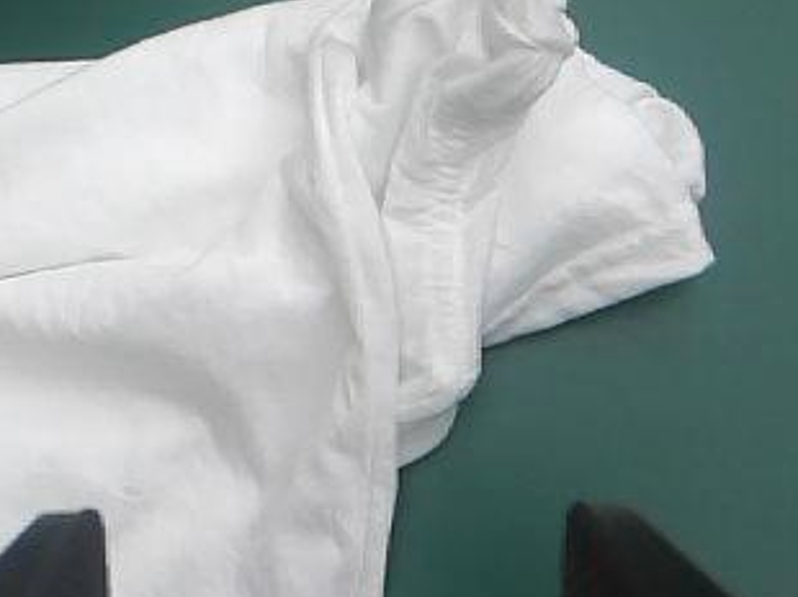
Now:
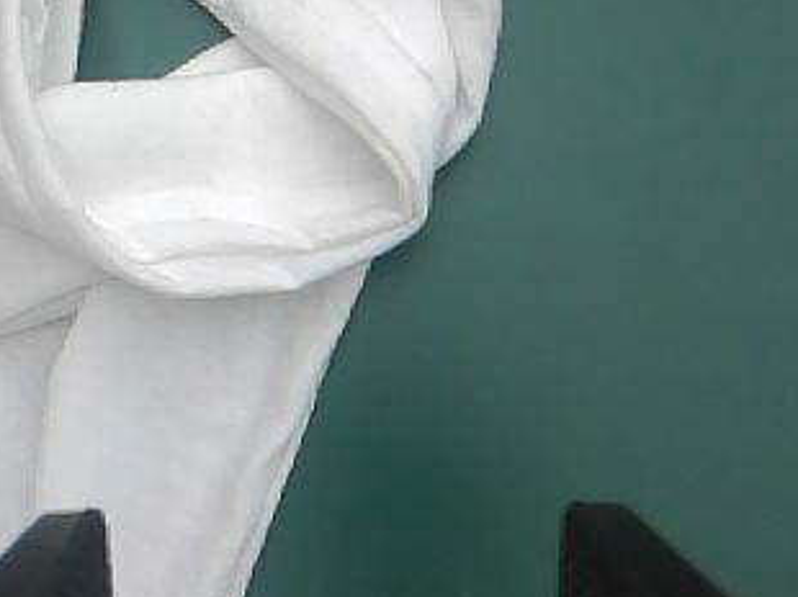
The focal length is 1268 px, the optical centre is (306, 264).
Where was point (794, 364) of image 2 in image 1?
out of view
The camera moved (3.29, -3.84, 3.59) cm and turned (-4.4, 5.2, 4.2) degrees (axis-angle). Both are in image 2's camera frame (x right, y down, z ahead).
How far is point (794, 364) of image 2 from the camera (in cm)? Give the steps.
In image 1: out of view, so can't triangulate
Depth ≈ 33.1 cm
